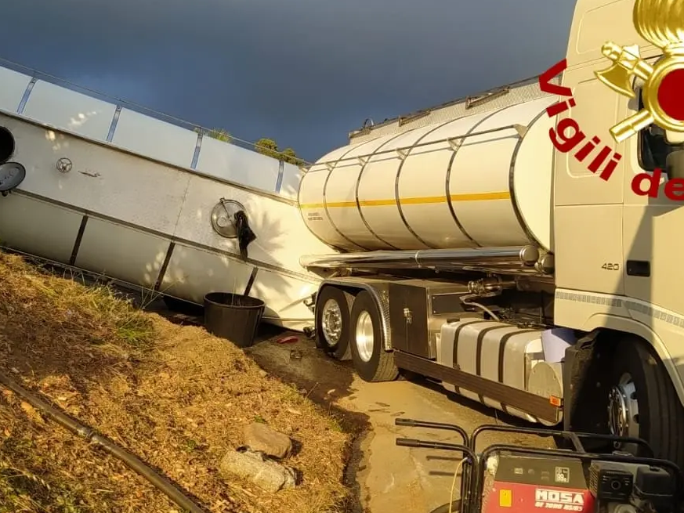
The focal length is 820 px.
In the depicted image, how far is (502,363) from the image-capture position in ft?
23.6

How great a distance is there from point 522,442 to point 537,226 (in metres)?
1.96

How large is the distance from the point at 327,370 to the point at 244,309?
1.37 meters

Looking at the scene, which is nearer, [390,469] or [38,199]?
[390,469]

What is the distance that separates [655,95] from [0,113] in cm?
827

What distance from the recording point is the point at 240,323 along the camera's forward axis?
426 inches

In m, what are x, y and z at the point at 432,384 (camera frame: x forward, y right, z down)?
(10.01, 1.10, 1.56)

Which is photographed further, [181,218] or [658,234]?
[181,218]

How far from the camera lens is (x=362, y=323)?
33.9 feet

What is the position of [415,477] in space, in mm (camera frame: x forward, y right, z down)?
(6244, 556, 1686)

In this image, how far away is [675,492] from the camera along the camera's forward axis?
4271 mm

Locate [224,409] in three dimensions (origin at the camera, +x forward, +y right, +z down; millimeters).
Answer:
(6460, -942, 1221)

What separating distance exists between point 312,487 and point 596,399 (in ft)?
7.81

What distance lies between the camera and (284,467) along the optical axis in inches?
221

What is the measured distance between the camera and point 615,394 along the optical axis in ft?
20.1

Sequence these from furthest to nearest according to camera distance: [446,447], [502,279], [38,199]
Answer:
[38,199] > [502,279] > [446,447]

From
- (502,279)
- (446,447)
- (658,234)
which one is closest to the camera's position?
(446,447)

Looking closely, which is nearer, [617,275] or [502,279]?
[617,275]

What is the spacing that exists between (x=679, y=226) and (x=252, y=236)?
698 cm

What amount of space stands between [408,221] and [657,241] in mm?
3541

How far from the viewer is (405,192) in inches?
347

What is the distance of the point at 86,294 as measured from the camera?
8.37m

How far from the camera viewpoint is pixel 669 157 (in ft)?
18.1
